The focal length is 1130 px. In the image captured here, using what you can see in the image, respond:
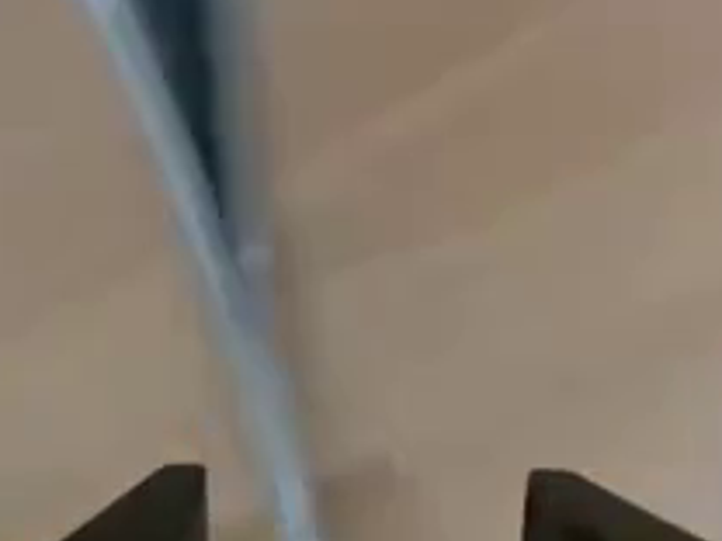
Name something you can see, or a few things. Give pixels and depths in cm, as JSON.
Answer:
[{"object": "lone fork", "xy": [227, 317], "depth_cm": 16.7}]

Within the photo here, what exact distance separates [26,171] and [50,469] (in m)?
0.049

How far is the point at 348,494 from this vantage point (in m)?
0.180

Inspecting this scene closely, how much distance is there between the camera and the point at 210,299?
0.166 m

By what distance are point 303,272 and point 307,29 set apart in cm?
3.5

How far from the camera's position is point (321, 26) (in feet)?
0.502

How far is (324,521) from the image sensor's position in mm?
182

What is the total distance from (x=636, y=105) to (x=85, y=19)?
0.251ft

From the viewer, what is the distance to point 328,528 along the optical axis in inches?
7.19

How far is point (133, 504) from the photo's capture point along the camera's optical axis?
0.092m

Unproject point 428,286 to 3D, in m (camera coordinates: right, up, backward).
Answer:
(0.009, -0.002, -0.168)

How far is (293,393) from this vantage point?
0.173m

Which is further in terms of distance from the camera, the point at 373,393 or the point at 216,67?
the point at 373,393

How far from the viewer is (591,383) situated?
176 millimetres

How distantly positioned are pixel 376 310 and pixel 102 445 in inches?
1.89

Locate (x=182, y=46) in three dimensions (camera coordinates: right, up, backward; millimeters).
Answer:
(-24, 30, -151)

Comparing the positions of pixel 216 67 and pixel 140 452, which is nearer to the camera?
pixel 216 67
